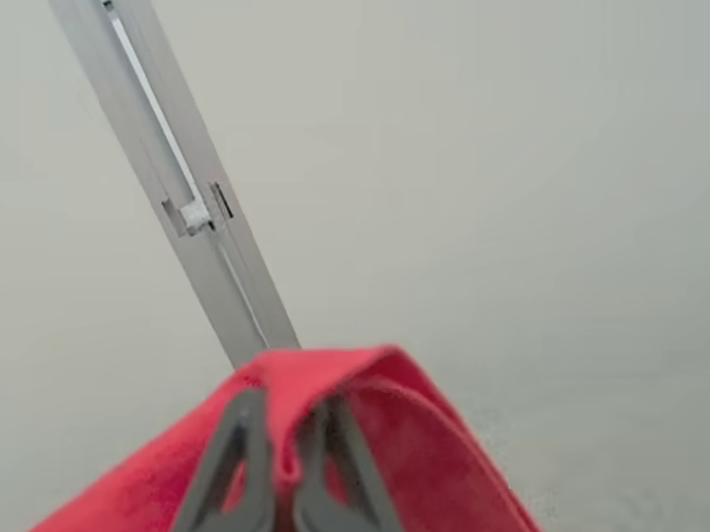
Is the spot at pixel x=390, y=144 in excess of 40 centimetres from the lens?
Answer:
Yes.
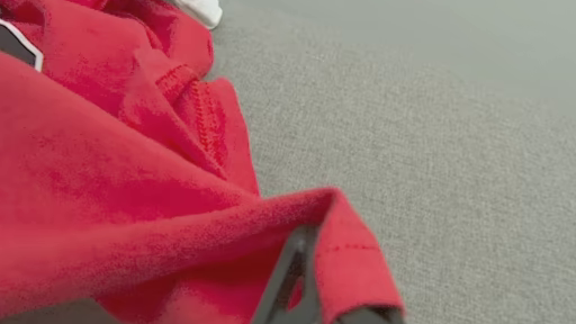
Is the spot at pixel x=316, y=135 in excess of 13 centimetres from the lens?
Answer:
Yes.
